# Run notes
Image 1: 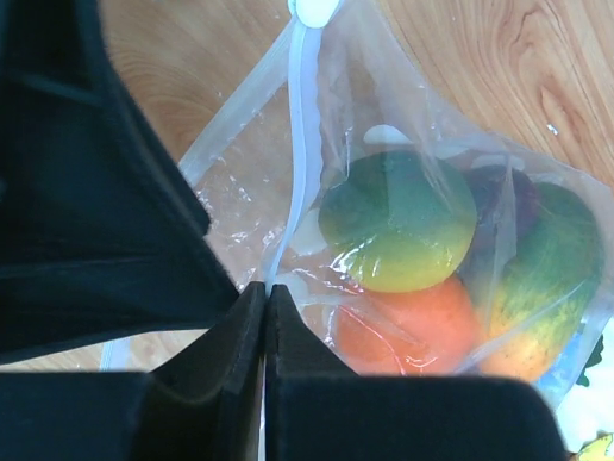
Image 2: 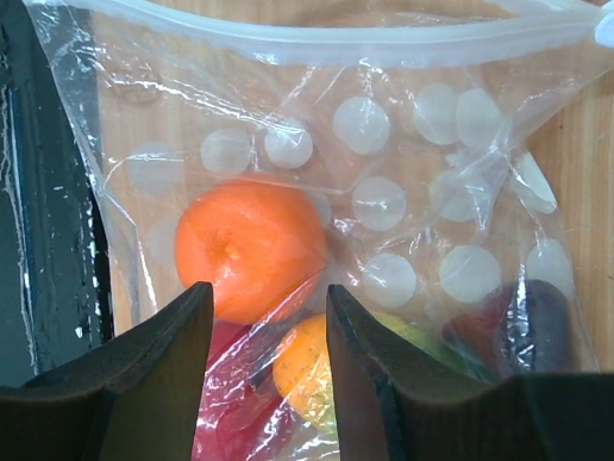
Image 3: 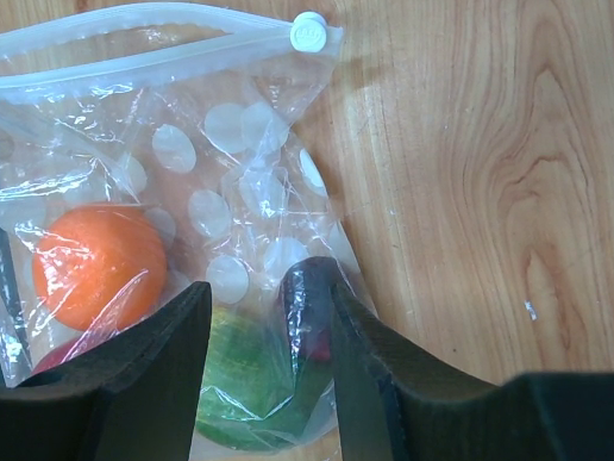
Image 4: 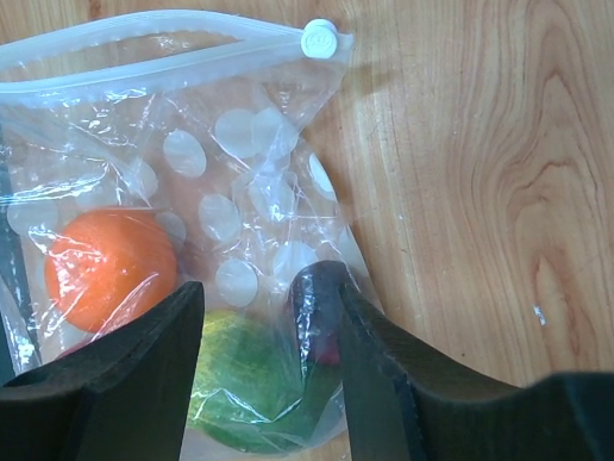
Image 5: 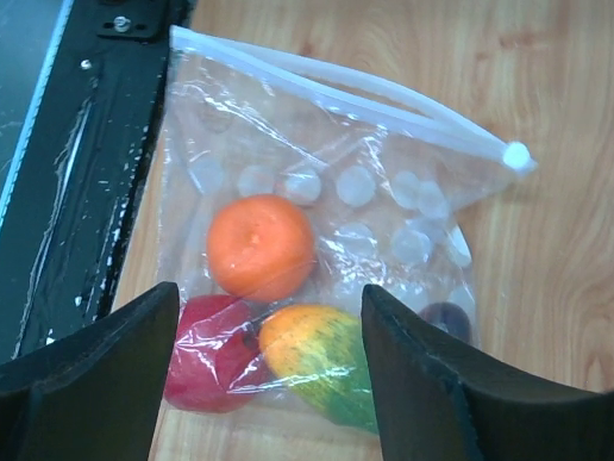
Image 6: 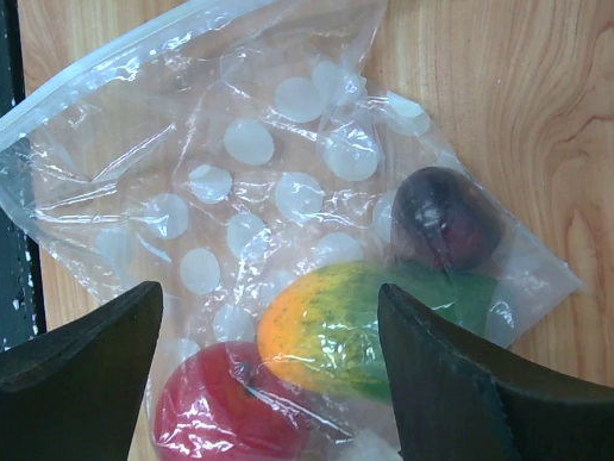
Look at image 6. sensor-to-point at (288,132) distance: 10.6 inches
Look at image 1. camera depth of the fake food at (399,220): 9.0 inches
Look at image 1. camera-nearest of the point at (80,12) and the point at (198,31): The point at (80,12)
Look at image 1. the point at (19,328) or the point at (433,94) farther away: The point at (433,94)
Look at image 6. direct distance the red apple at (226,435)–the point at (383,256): 4.7 inches
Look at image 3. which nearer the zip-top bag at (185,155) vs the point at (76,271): The point at (76,271)
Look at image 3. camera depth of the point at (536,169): 8.6 inches
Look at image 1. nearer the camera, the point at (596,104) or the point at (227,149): The point at (227,149)
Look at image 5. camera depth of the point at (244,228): 12.2 inches
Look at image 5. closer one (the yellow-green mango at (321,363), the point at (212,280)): The yellow-green mango at (321,363)
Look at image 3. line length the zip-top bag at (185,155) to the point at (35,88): 4.0 inches
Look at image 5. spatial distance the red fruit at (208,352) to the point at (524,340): 8.4 inches
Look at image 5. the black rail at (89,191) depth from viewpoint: 15.8 inches
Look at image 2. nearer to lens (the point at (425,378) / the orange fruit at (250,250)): The point at (425,378)
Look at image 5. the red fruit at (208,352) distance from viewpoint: 11.2 inches
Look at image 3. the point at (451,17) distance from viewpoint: 8.9 inches
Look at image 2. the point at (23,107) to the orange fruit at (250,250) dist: 9.0 inches
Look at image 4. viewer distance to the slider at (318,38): 8.0 inches
